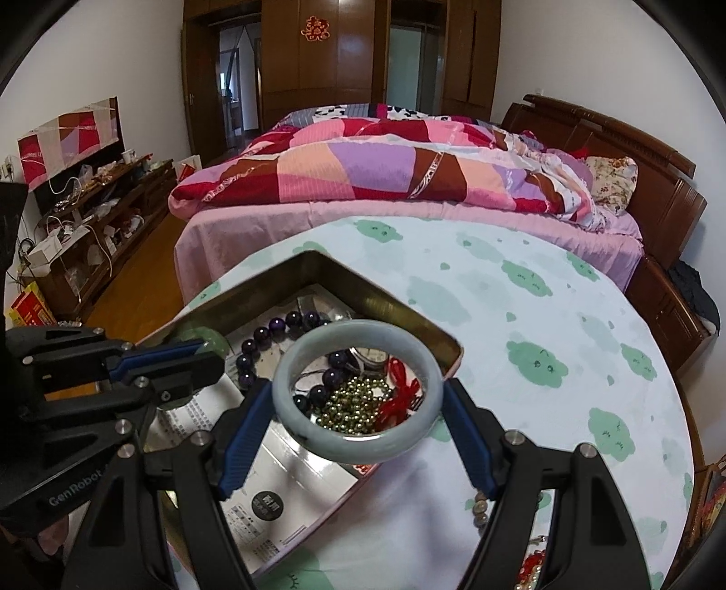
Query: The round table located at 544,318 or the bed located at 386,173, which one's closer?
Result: The round table is the nearer one.
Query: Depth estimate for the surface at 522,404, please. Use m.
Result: It's roughly 0.18 m from the lens.
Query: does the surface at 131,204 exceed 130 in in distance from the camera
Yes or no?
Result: No
